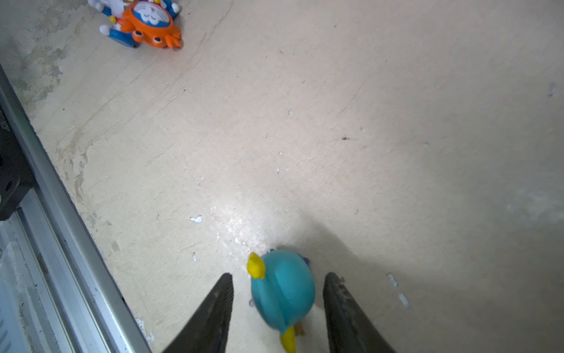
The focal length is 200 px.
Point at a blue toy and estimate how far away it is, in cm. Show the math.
Location: (282, 293)
Endpoints: (255, 306), (315, 295)
Apparent span = √((315 − 255)² + (306 − 295)²) = 61 px
Real span ≈ 2.5 cm
Distance from the camera = focal length × real span ÷ apparent span = 200 × 2.5 ÷ 61 = 8.2 cm
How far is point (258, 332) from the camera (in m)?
0.118
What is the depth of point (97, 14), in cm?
20.8
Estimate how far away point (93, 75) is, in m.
0.195
